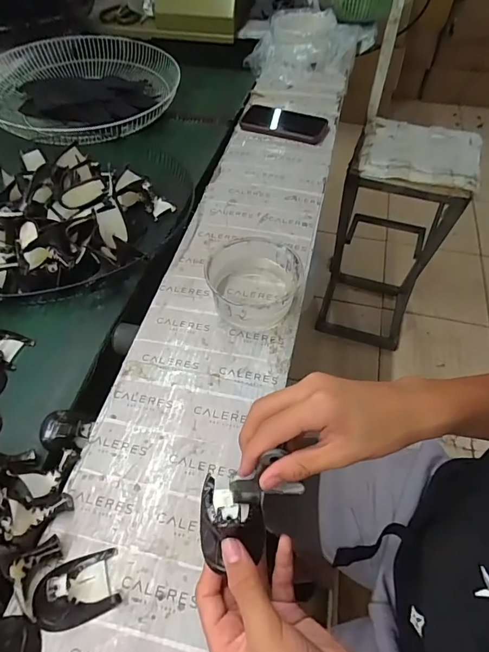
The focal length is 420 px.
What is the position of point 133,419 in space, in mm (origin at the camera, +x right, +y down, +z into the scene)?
(-123, 102, 461)

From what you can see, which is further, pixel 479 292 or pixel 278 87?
pixel 479 292

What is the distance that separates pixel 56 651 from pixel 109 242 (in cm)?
51.0

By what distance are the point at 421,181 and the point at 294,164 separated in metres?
0.445

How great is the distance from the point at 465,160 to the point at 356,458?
3.348 feet

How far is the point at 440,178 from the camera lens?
3.308 feet

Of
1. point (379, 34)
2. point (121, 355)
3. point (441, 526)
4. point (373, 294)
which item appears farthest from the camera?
point (373, 294)

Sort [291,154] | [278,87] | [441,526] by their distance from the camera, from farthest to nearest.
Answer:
[278,87]
[291,154]
[441,526]

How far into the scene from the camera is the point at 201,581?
0.326 metres

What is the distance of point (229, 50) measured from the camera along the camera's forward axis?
117.9 centimetres

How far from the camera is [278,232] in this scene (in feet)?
2.070

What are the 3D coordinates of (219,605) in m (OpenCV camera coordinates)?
(-0.019, 0.212, 0.317)

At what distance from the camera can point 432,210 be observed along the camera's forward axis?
52.77 inches

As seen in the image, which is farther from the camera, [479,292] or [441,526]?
[479,292]

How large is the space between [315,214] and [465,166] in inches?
24.05

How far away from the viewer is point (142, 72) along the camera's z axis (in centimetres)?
101.6

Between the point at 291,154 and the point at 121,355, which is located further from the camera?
the point at 291,154

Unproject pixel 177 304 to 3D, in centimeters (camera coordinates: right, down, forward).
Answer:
(-8.9, -2.9, 55.4)

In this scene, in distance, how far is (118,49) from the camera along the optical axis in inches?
41.84

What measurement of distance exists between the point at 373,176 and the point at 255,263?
619 millimetres

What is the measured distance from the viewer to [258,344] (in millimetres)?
517

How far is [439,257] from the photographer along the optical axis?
66.01 inches

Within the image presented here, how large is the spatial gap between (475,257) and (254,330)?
1555 millimetres
